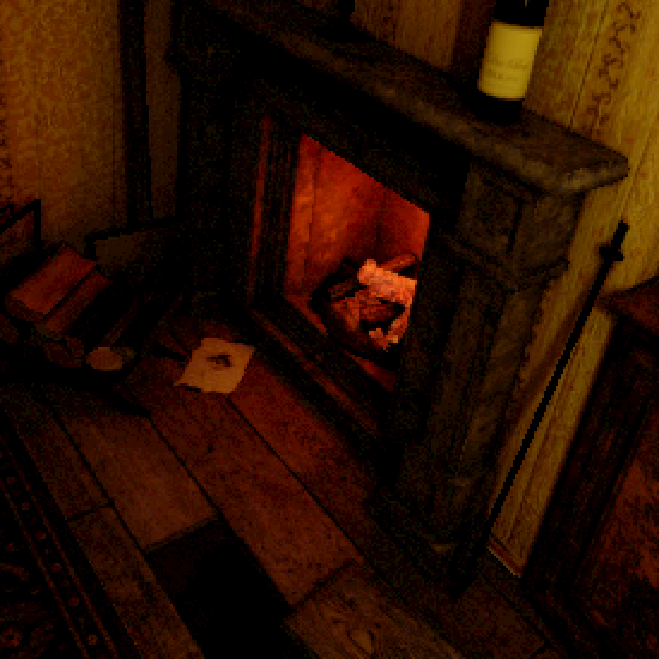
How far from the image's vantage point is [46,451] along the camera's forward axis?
2.37 meters

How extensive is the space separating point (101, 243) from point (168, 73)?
656 mm

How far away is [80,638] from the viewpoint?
6.32 ft

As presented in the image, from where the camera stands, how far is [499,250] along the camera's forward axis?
1660 mm

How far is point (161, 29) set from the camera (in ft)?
8.55

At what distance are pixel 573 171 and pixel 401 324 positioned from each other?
1246 mm

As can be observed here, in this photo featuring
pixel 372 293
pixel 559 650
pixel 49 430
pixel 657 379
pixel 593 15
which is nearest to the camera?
pixel 593 15

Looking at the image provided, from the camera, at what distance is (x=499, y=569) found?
2.21 m

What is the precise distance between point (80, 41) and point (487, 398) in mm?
1733

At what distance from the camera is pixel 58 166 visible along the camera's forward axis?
2680mm

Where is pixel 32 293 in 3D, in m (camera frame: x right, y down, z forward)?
(-0.92, -0.13, 2.47)

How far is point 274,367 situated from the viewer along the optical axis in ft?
9.15

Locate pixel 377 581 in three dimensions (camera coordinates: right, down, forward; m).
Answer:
(0.13, 0.63, 2.09)

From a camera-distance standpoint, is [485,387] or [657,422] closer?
[657,422]

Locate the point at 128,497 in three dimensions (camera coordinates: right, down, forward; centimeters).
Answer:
(-55, 45, 227)

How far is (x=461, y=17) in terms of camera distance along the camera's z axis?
176cm

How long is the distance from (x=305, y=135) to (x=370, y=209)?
0.52m

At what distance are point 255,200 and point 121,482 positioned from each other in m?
1.00

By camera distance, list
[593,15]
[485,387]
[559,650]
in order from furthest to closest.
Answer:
[559,650]
[485,387]
[593,15]

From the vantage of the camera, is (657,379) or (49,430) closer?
(657,379)

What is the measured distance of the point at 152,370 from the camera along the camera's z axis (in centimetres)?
270

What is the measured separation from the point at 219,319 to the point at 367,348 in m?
0.64

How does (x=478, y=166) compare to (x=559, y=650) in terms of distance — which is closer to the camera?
(x=478, y=166)
